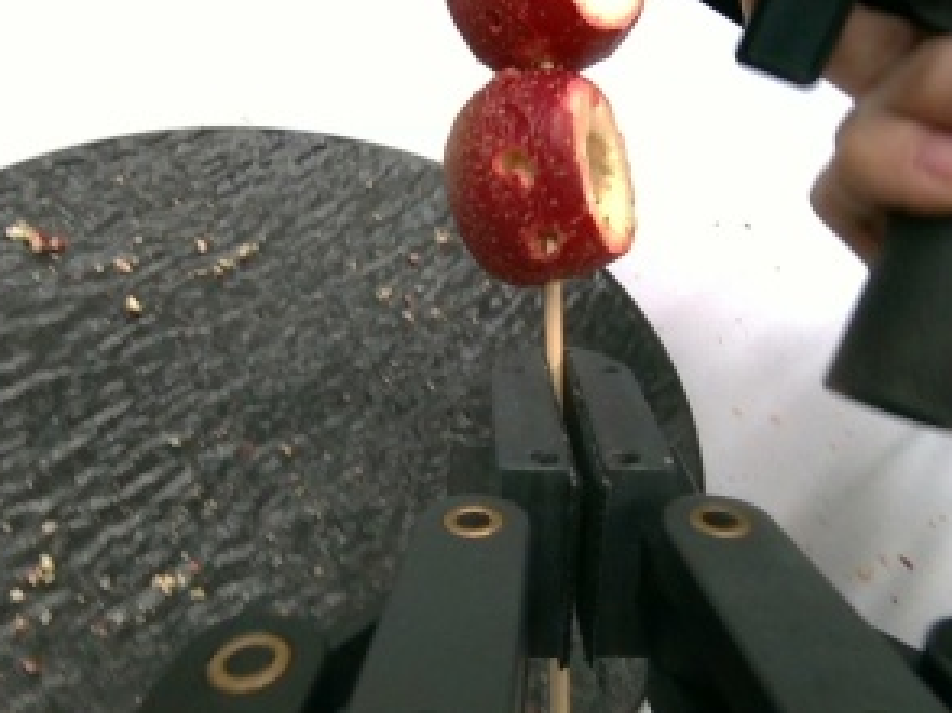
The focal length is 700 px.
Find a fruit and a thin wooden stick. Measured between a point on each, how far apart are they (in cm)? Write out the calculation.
Fruit: at (535, 166), depth ~ 8.9 cm
Thin wooden stick: at (561, 695), depth ~ 9.0 cm
Offset in the image plane ~ 6.8 cm
Depth offset = 9.0 - 8.9 = 0.1 cm
Distance = sqrt(offset in the image plane**2 + depth offset**2) = sqrt(6.8**2 + 0.1**2) = 6.8 cm
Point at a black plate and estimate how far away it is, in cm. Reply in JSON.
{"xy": [192, 445], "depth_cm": 16.5}
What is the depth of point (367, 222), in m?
0.223
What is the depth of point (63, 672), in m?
0.125
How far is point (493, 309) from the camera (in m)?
0.212
